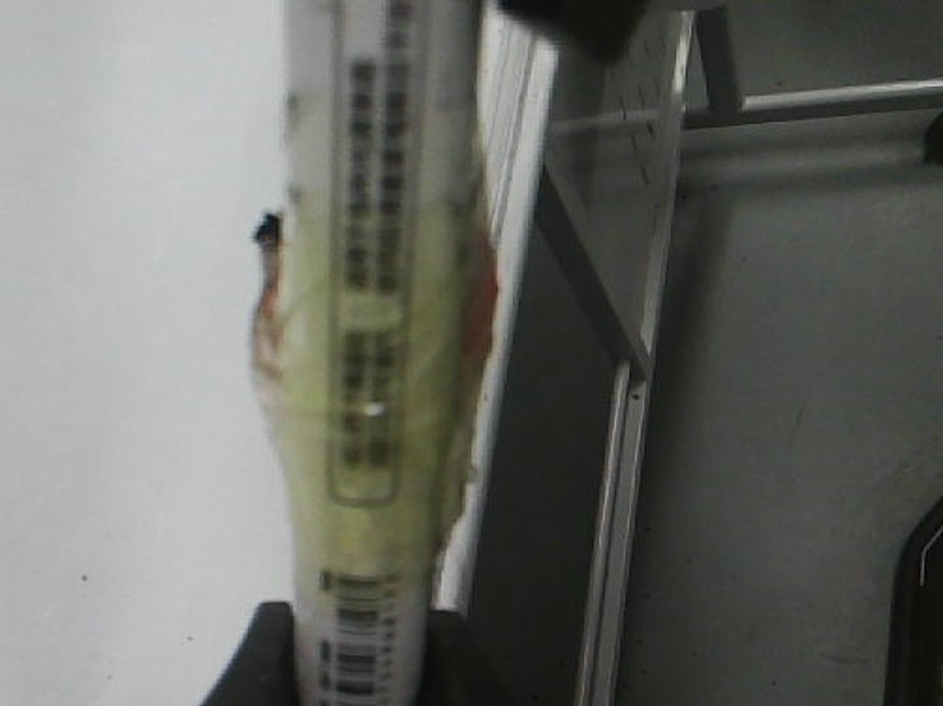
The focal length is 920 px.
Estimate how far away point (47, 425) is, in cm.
24.4
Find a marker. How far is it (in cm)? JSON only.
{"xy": [371, 376], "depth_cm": 7.3}
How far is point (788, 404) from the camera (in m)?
1.049
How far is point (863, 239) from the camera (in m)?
1.073
